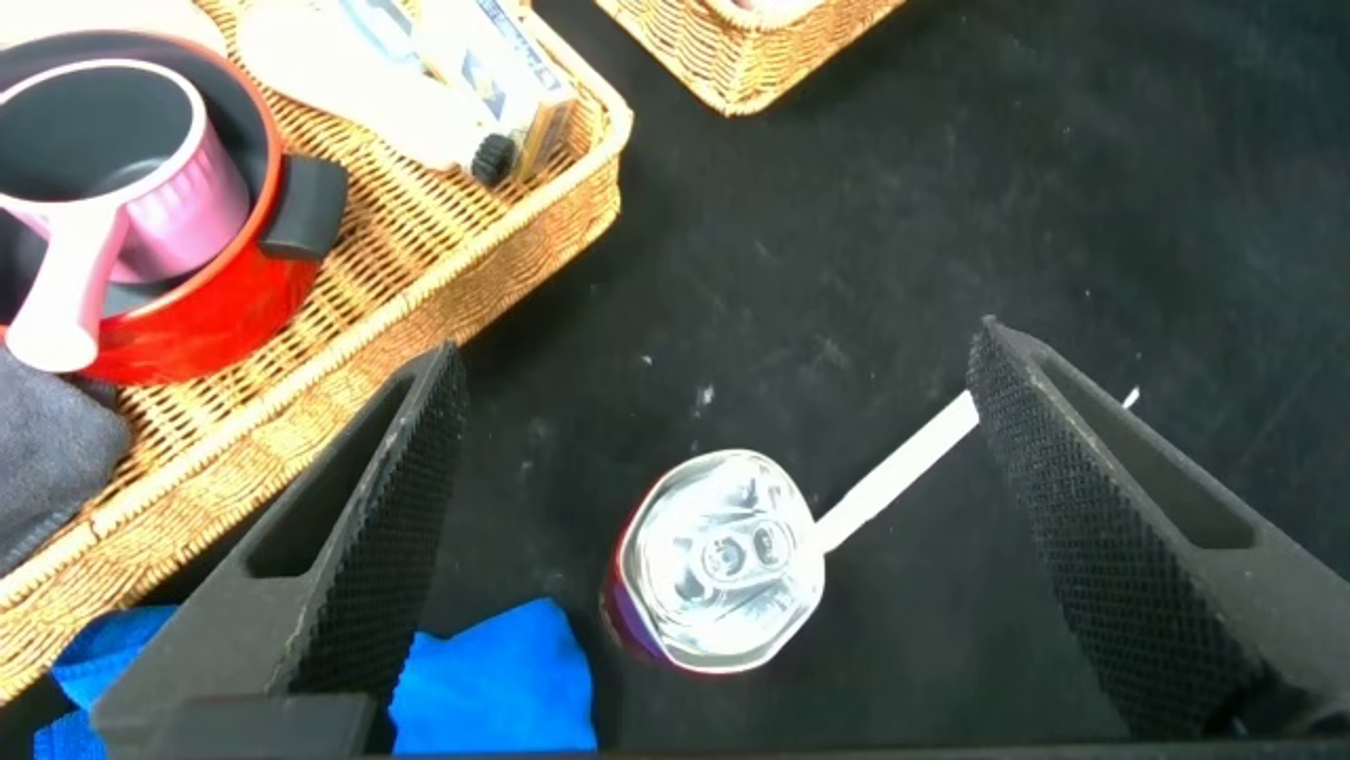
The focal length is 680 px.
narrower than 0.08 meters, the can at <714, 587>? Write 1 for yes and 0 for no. 1
